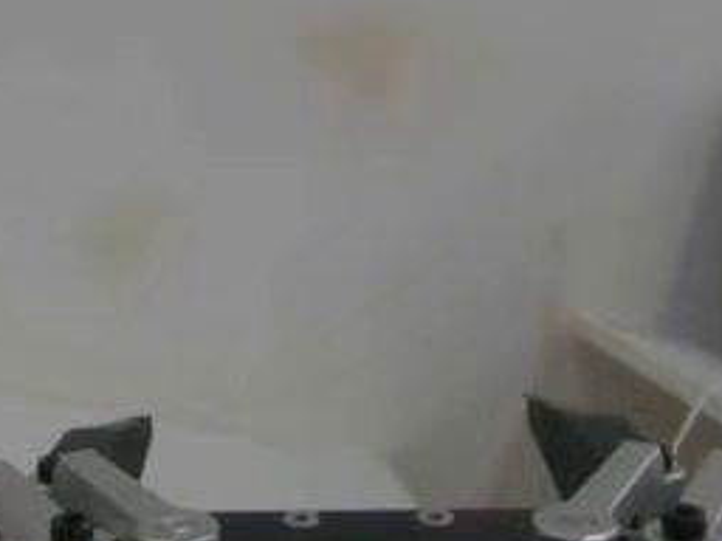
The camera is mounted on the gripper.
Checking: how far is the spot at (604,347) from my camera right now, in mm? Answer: Maybe 779 mm.
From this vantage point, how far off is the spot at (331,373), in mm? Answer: 788 mm.
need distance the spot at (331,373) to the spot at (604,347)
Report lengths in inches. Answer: I get 8.9 in.
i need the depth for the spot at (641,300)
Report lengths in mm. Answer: About 851 mm.
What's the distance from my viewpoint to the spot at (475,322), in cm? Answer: Somewhere near 81.4 cm.
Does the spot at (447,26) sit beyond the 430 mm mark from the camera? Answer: Yes
